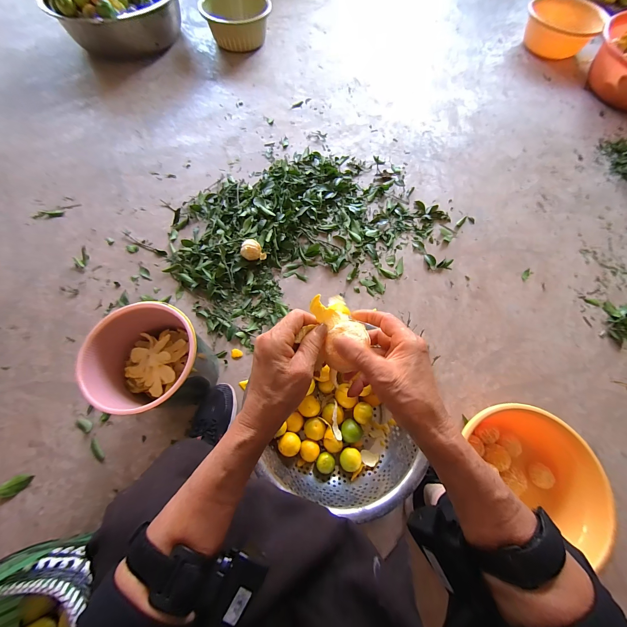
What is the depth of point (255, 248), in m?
0.85
